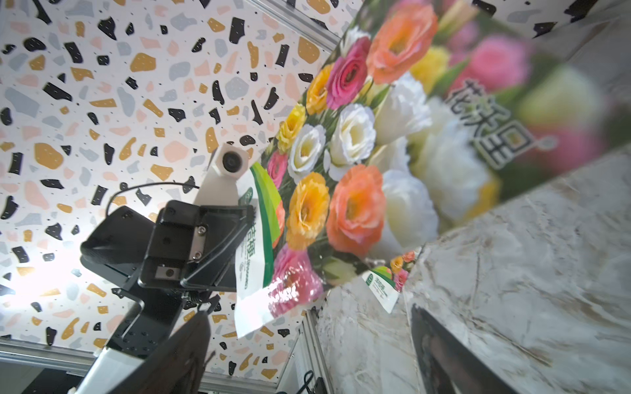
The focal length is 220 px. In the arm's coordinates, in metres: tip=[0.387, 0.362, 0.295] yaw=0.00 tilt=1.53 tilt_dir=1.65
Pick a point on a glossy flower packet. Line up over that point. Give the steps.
Glossy flower packet: pixel (439, 117)
Spot straight below the gripper: (312, 321)
Gap right in the image ≈ 0.086 m
Gap up in the image ≈ 0.014 m
Image right, in the arm's axes = (cos(yaw), sin(yaw)) = (cos(0.00), sin(0.00)) = (1.000, 0.000)
Image up, in the arm's axes = (-sin(yaw), cos(yaw)) = (0.000, 1.000)
Move = gap right × image right + gap up × image up = 0.086 × (1.000, 0.000) + 0.014 × (0.000, 1.000) = (0.086, 0.014) m
Target = tip + move = (0.387, 0.362) + (0.086, 0.014) = (0.473, 0.376) m
Distance to move = √(0.086² + 0.014²) = 0.087 m
Lined up to begin with (within 0.02 m)? 0.087 ≥ 0.02, so no
